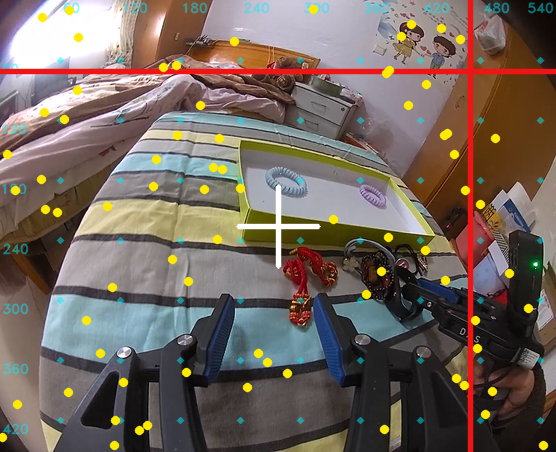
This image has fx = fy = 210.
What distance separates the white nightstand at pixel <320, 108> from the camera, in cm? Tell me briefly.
It's about 114.5 cm away.
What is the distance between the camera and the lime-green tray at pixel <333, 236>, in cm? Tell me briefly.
Somewhere near 20.4 cm.
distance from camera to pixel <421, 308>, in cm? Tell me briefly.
Close to 17.4 cm.
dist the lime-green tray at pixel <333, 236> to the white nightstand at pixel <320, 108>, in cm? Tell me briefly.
It's about 129.1 cm.
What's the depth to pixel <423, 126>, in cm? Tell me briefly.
The camera is 121.6 cm from pixel <423, 126>.
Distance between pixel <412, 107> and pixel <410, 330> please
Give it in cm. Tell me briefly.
It's about 179.9 cm.
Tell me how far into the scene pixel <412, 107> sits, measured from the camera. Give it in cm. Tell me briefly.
Estimated at 117.7 cm.
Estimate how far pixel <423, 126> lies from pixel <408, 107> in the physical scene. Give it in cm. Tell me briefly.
Around 19.9 cm, point to point.
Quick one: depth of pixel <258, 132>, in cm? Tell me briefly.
It's about 38.0 cm away.
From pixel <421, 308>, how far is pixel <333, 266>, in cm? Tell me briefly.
Estimated: 10.9 cm.
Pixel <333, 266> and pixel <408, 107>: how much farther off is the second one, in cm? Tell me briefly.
The gap is 99.8 cm.
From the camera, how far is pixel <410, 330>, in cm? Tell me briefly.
17.1 cm.
